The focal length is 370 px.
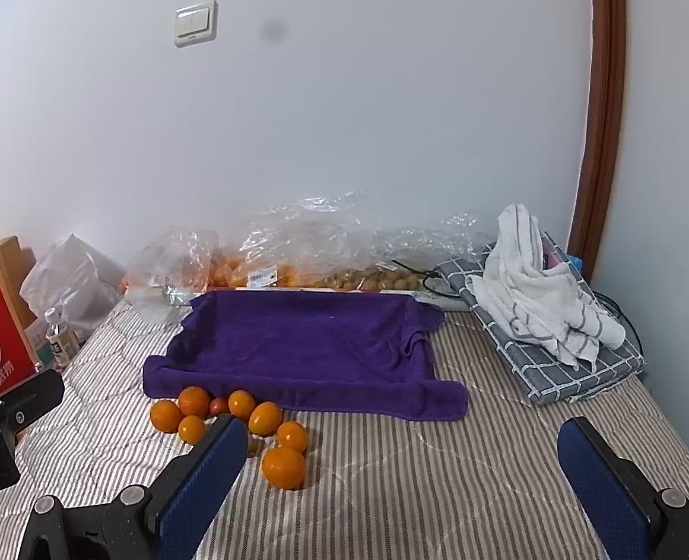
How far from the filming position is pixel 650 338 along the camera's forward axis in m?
0.47

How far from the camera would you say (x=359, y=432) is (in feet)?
1.22

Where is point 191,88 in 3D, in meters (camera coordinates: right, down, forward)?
(-0.311, -0.374, 0.602)

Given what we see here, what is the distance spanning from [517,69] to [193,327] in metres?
0.71

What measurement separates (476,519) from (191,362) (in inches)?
15.86

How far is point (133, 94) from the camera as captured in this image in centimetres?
60.1

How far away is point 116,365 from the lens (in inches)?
18.77

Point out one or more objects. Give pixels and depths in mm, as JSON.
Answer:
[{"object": "largest orange", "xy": [283, 467], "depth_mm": 299}, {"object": "purple towel", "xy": [305, 345], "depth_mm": 506}, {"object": "folded checked cloth", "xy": [550, 318], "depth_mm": 426}]

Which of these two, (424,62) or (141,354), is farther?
(424,62)

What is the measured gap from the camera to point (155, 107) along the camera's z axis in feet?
2.02

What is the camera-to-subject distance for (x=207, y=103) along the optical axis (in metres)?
0.62

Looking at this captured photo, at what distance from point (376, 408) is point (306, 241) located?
14.16 inches

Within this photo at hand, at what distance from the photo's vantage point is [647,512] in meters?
0.05

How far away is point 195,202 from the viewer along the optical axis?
70.3 cm

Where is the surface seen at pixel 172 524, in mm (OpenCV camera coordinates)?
(-42, 53, 63)

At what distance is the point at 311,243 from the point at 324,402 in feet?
1.10

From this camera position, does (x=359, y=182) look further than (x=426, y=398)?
Yes

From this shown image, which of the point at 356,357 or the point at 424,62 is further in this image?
the point at 424,62
